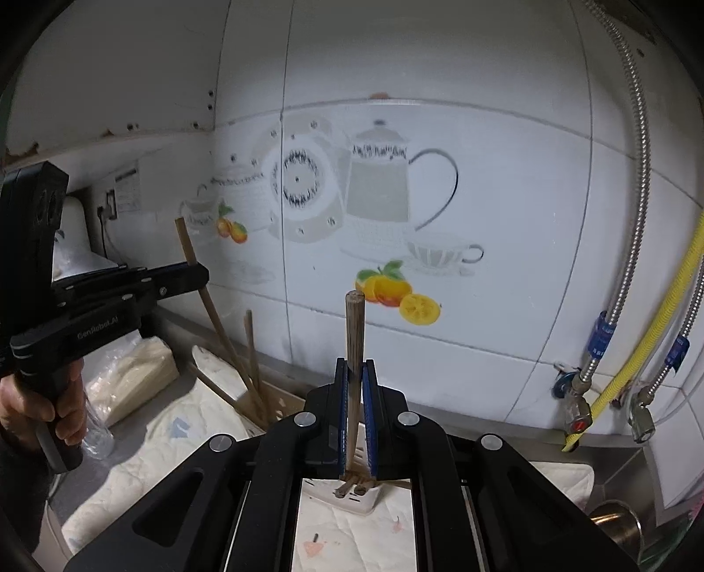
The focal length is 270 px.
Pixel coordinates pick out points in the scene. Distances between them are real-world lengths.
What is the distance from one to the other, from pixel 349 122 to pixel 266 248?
0.189m

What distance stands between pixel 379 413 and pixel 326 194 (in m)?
0.248

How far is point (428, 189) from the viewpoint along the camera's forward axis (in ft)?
0.767

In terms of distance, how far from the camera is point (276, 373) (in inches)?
15.58

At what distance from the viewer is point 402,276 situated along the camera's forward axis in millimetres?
283

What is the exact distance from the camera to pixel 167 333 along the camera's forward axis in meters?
0.526

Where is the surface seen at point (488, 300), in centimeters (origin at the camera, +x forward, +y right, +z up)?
(25.5, 14.2, -0.2)

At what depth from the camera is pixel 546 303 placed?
0.228 metres

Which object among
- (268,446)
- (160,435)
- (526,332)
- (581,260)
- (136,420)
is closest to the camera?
(268,446)

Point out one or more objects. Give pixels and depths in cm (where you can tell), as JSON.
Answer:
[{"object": "yellow hose", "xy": [647, 345]}, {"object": "patterned cloth", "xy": [176, 445], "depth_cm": 34.3}, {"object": "metal pot", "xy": [616, 524]}]

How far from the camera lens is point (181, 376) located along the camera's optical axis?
0.508 m

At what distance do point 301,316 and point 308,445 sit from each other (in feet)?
0.984

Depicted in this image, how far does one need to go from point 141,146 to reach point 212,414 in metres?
0.477

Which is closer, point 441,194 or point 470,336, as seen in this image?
point 441,194

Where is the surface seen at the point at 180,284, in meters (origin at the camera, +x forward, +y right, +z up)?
(0.155, -0.114, 0.010)

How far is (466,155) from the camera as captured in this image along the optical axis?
205mm

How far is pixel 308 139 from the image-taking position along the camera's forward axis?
0.837 ft
